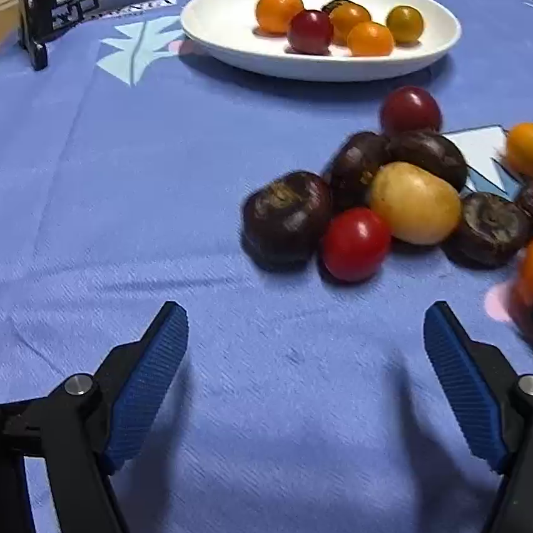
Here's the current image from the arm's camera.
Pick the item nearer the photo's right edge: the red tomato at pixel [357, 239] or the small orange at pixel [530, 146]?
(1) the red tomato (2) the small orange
2
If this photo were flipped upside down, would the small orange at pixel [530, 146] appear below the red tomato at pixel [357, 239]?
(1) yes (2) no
1
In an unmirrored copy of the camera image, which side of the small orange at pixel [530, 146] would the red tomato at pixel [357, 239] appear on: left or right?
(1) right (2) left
2
